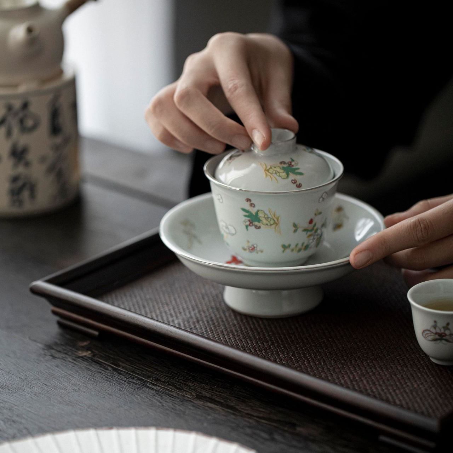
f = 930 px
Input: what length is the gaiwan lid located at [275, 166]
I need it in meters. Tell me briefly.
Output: Roughly 0.071 m at its longest.
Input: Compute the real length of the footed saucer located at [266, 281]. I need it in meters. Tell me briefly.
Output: About 0.144 m, I think.
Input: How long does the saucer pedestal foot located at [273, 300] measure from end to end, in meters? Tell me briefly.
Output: About 0.063 m, I think.
